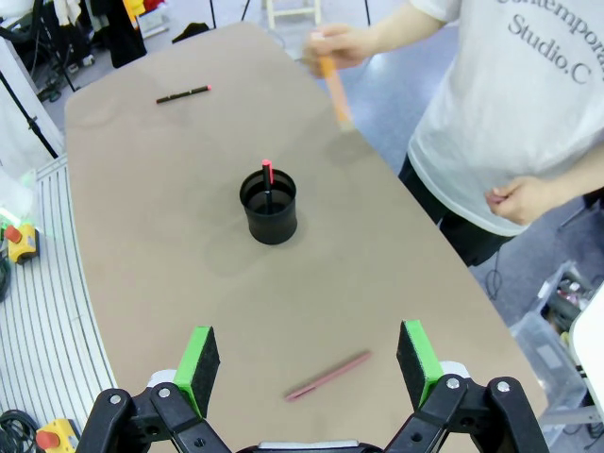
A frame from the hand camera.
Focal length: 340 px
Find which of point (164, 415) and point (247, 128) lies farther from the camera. point (247, 128)
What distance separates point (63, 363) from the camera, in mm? 581
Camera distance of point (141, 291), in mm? 524
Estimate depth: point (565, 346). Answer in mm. 1177
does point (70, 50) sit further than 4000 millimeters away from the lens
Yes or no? No
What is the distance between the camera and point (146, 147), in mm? 660
